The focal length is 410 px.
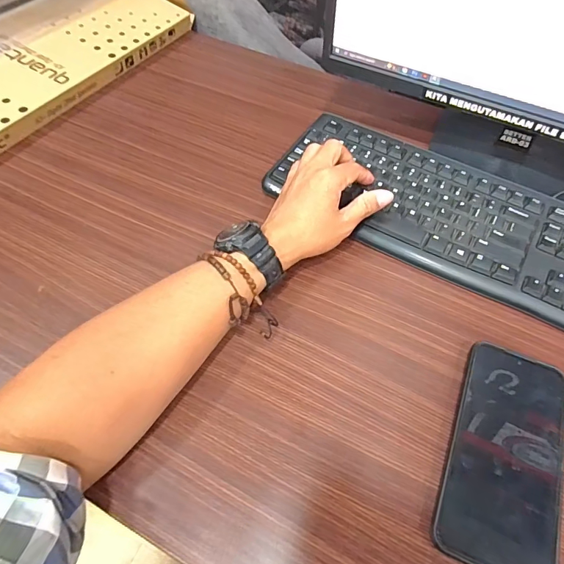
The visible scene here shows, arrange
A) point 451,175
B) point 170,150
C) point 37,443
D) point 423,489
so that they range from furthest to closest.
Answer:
point 170,150 → point 451,175 → point 423,489 → point 37,443

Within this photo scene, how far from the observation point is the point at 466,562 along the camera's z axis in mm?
271

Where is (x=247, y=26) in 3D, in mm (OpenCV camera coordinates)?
(-57, -430, 672)

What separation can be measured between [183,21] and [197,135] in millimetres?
291

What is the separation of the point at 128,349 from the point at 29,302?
167 mm

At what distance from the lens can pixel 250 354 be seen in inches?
14.41

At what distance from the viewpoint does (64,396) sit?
0.28m

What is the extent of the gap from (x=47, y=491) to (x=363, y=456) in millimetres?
202

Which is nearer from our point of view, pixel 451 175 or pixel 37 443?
pixel 37 443

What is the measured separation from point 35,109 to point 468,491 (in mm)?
625

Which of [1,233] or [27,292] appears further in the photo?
[1,233]

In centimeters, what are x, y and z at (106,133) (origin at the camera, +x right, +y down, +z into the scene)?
(-22.1, -19.2, 54.1)

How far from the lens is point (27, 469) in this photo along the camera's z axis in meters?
0.25

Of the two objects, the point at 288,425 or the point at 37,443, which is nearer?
the point at 37,443

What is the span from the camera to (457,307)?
382mm

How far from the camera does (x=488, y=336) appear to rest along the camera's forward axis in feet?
1.18

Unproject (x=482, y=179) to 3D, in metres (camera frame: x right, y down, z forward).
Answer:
(0.229, -0.118, 0.440)

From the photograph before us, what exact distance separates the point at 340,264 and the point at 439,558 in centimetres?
24.9

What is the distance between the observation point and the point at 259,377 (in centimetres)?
35.5

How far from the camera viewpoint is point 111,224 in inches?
18.05

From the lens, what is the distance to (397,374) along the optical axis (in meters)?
0.35

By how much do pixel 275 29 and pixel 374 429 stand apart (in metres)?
0.62

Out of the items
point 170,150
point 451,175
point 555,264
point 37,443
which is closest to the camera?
point 37,443
